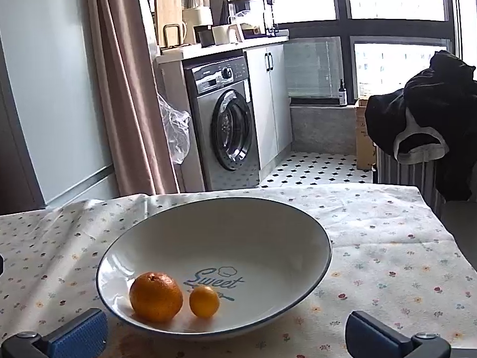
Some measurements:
In standard image coordinates, is the x value of the small orange at pixel (154, 294) greater than half the image width? Answer: no
Which side of the photo is the small orange at pixel (154, 294) on, left or right? Answer: left
